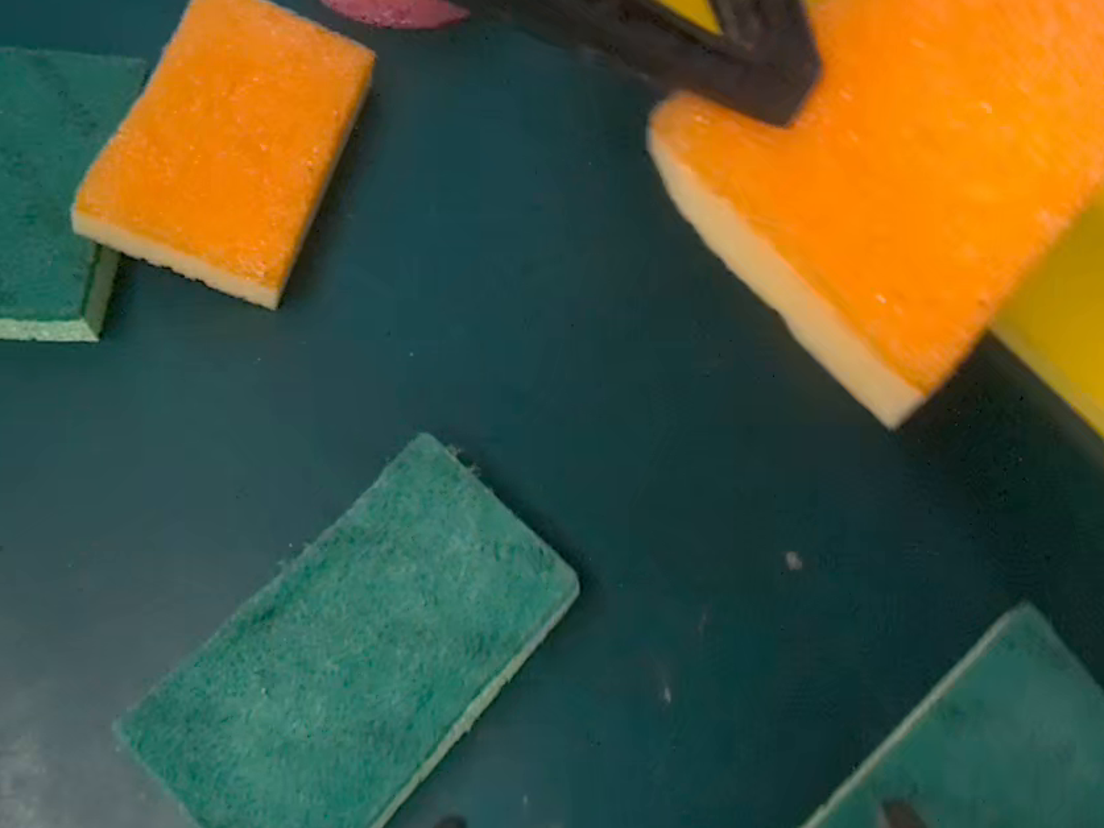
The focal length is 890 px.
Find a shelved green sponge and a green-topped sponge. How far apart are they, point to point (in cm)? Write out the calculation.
Shelved green sponge: at (1049, 795), depth ≈ 26.6 cm
Green-topped sponge: at (310, 713), depth ≈ 24.7 cm
Gap in the image plane ≈ 21.6 cm
Depth gap = 26.6 − 24.7 = 1.9 cm
Distance = √(gap in the image plane² + depth gap²) = √(21.6² + 1.9²) = 21.7 cm
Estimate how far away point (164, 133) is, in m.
0.320
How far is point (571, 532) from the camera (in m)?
0.305
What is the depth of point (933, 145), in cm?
16.8
